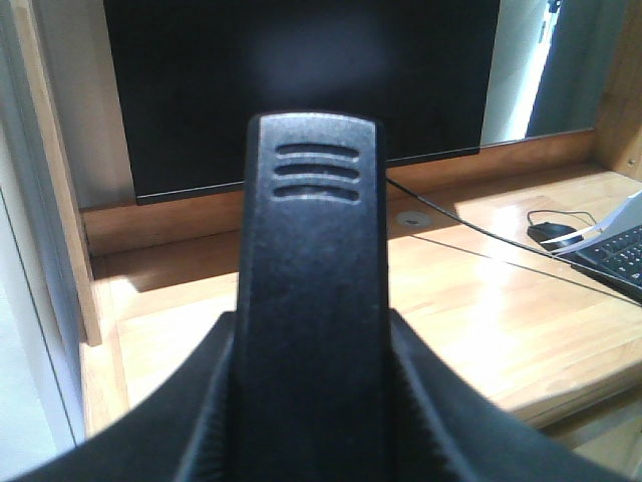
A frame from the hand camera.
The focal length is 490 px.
Operator: How far away does the light-wood desk @ column 482, row 321 sit from the point where this was shot? Say it as you would aloud.
Robot: sixty-seven centimetres
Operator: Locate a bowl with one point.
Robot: no bowl visible
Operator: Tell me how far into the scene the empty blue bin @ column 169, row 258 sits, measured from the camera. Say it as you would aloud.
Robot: not in this picture
